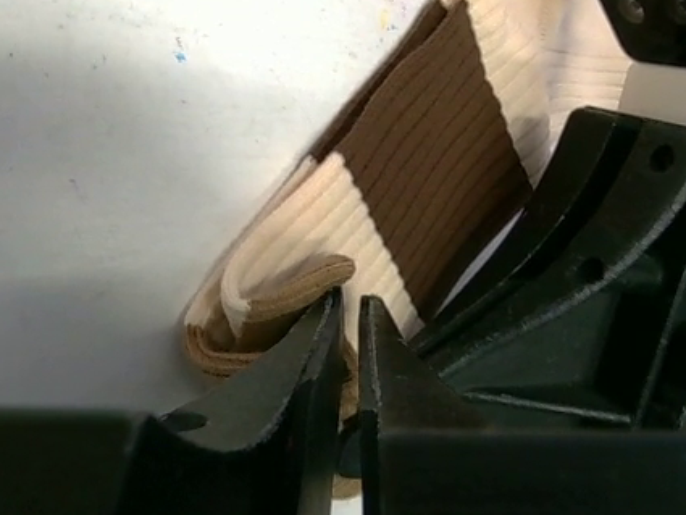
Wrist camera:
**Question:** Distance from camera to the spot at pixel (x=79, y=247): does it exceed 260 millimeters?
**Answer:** No.

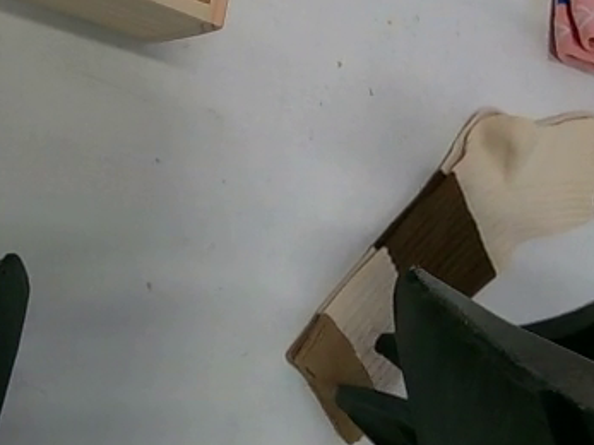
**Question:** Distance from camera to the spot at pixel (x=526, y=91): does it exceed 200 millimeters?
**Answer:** Yes.

